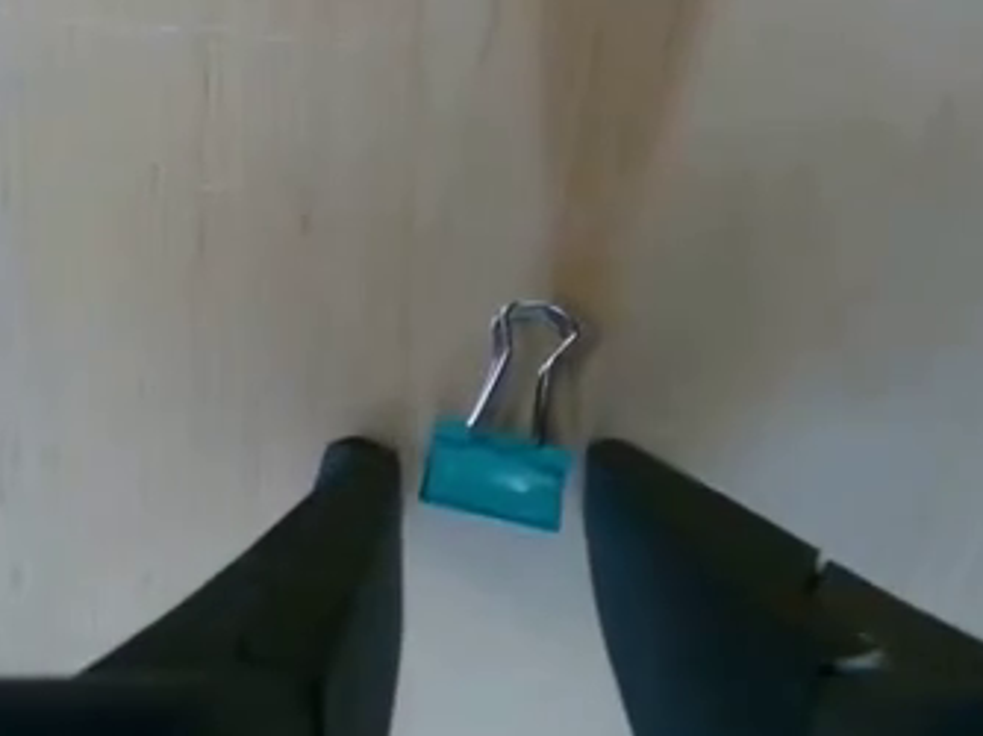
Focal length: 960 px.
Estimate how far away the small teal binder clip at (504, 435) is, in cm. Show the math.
True size ~ 2.4 cm
Edge pixels: (488, 515), (533, 302)
Size in pixels = sqrt((533 - 488)**2 + (515 - 302)**2) = 218 px
Distance from the camera = focal length * true size / size in pixels = 960 * 2.4 / 218 = 10.6 cm
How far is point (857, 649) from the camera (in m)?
0.062
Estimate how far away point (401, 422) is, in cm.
10.8
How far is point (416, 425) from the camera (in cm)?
10.8
